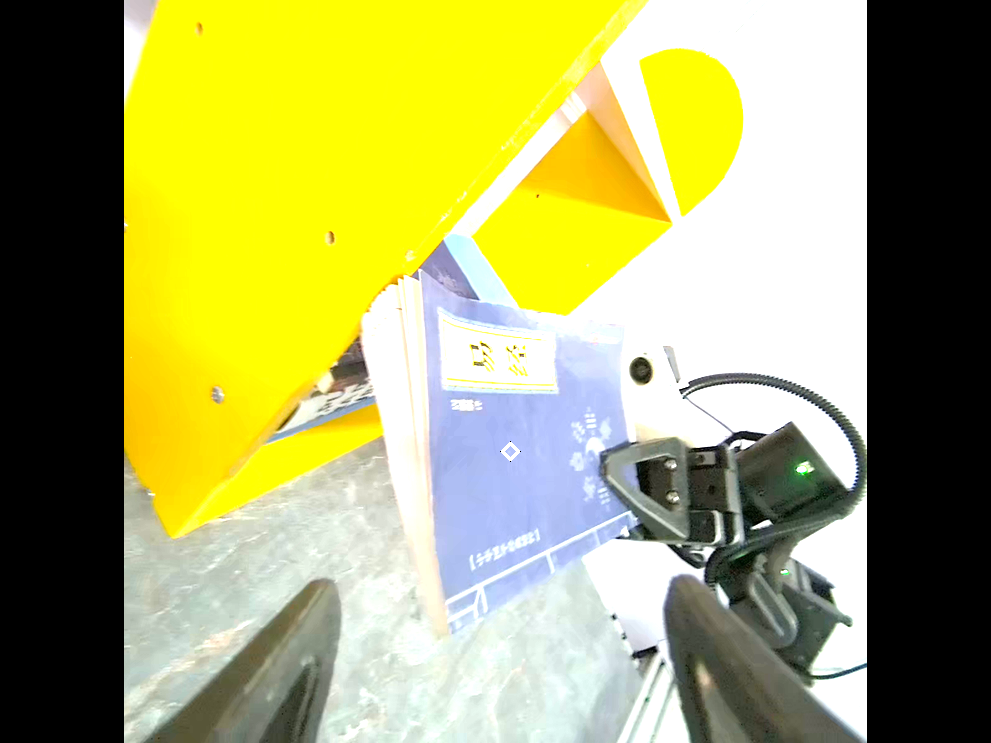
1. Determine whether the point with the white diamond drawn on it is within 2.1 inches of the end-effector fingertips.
No
